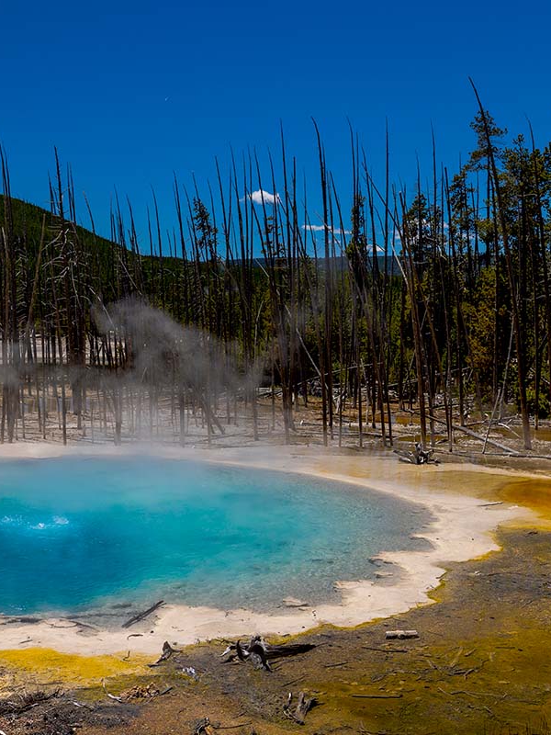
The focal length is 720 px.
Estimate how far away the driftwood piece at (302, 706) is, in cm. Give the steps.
Edge pixels: (305, 692), (293, 722)
Real size ≈ 19.1 cm
Size in the image = √((305 − 293)² + (722 − 692)²) = 32 px
Depth = focal length × real size ÷ size in the image = 720 × 19.1 ÷ 32 = 429.8 cm
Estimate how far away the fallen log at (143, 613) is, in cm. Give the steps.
Edge pixels: (121, 627), (165, 601)
Real size ≈ 42.4 cm
Size in the image = √((165 − 121)² + (627 − 601)²) = 51 px
Depth = focal length × real size ÷ size in the image = 720 × 42.4 ÷ 51 = 598.6 cm
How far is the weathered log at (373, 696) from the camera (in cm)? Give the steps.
Edge pixels: (350, 696), (402, 696)
Real size ≈ 31.7 cm
Size in the image = 402 − 350 = 52 px
Depth = focal length × real size ÷ size in the image = 720 × 31.7 ÷ 52 = 438.9 cm
